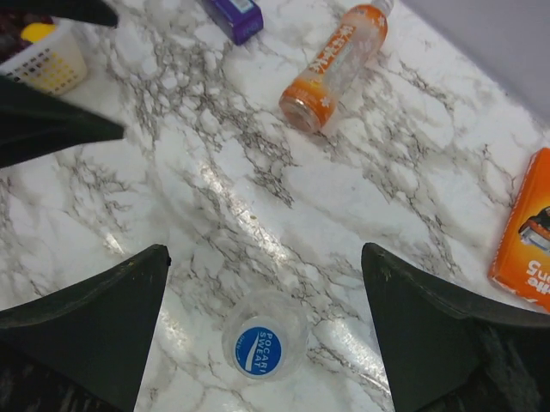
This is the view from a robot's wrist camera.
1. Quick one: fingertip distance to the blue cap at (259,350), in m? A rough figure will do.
0.06
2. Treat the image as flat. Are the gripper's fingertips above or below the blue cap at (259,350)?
above
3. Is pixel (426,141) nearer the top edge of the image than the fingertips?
yes
